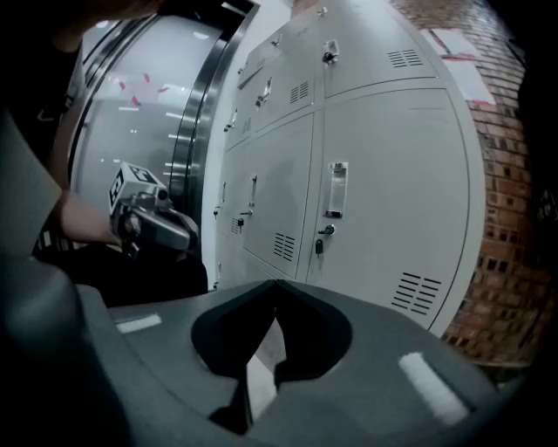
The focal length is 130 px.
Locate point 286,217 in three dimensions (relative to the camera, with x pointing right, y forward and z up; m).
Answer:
(0.018, 0.339, 0.011)

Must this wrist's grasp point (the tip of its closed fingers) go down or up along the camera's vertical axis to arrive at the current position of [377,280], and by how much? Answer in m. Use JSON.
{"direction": "down", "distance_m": 0.051}

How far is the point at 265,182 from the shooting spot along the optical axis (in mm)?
400

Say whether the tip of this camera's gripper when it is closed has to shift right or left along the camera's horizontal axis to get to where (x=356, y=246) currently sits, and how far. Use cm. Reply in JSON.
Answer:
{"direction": "right", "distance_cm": 14.9}

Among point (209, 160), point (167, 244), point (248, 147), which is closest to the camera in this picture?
point (167, 244)

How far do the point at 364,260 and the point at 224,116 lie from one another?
0.953 m

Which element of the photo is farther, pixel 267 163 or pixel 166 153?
pixel 166 153

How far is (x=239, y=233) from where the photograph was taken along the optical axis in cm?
51.9

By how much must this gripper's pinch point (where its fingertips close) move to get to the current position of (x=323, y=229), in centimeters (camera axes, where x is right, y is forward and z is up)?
(10.0, 16.1, 3.8)

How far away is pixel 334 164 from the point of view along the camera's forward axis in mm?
247

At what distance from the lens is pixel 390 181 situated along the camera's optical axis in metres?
0.177

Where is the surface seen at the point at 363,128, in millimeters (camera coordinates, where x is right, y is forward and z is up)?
(161, 197, 179)

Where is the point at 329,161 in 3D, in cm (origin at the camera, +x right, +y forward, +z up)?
(10.5, 25.4, 12.7)

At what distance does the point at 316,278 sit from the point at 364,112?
0.366 metres

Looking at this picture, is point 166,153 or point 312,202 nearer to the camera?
point 312,202

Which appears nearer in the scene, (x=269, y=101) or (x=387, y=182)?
(x=387, y=182)

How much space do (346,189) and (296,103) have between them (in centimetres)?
30.5

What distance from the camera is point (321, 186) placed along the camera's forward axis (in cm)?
27.2

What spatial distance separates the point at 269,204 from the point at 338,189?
0.668 feet

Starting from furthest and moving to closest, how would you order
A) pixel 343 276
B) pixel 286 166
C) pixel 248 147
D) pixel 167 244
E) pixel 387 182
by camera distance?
pixel 248 147 → pixel 286 166 → pixel 343 276 → pixel 387 182 → pixel 167 244

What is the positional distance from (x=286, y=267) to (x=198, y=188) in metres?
0.647

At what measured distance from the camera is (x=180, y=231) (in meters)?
0.140

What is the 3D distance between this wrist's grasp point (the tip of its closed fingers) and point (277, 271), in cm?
27.0

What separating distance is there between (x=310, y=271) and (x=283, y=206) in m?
0.177

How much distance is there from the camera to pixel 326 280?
261 millimetres

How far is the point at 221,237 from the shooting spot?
2.199 feet

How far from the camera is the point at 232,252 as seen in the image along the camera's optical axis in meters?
0.569
